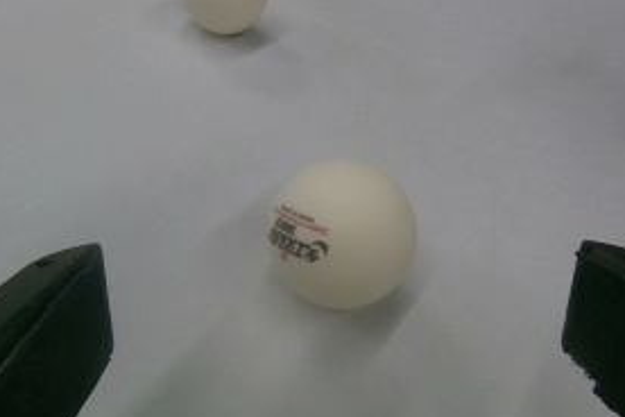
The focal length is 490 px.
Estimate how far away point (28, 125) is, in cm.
17.7
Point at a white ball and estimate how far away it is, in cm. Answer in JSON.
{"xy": [343, 236], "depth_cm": 11.6}
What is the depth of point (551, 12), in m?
0.301
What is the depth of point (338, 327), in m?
0.139
